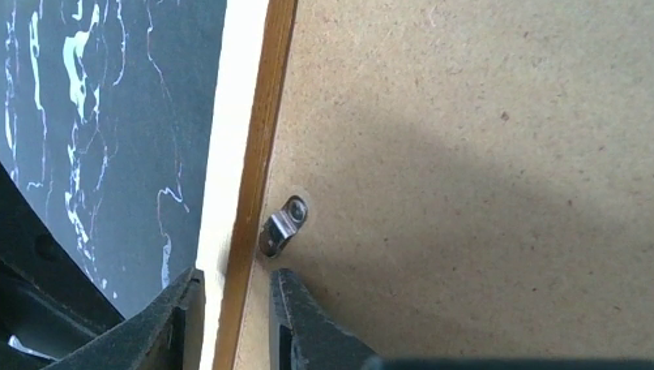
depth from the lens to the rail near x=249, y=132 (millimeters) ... 139
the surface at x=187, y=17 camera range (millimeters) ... 181
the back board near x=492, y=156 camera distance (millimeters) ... 105
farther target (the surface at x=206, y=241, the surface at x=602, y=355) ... surface at x=206, y=241
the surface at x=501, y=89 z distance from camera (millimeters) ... 102
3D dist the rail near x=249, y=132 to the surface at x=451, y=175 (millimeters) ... 52
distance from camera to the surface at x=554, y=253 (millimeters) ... 100
